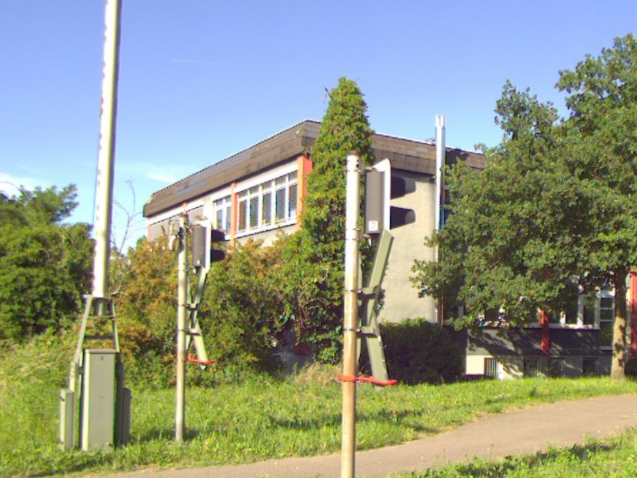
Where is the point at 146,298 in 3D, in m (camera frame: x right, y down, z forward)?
(-4.70, 1.57, 21.09)

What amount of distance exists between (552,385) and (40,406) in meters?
12.7

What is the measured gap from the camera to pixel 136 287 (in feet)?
70.7

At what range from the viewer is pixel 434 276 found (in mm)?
27050

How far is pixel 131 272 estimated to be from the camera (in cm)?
2243

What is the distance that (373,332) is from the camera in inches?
233

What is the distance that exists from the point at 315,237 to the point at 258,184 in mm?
11525

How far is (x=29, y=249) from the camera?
21282 millimetres

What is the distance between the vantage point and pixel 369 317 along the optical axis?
19.6ft

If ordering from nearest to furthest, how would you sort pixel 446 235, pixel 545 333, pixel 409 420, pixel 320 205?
pixel 409 420 < pixel 320 205 < pixel 446 235 < pixel 545 333

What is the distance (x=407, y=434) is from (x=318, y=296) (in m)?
8.53

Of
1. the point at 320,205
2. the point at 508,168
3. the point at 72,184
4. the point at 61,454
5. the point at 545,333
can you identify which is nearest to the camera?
the point at 61,454

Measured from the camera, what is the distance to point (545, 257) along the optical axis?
21132 mm

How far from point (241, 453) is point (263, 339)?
36.3 ft

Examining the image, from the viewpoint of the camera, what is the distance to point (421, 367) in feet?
73.5

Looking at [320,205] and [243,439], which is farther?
[320,205]

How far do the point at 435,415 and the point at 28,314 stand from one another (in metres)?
13.2

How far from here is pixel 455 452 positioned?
9.47m

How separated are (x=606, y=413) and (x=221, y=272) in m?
9.37

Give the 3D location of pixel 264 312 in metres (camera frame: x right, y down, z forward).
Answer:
(-1.37, 1.79, 19.40)

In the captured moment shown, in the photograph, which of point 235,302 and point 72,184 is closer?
point 235,302

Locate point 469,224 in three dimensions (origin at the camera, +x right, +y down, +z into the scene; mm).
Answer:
(4451, -406, 22169)

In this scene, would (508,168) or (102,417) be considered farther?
(508,168)
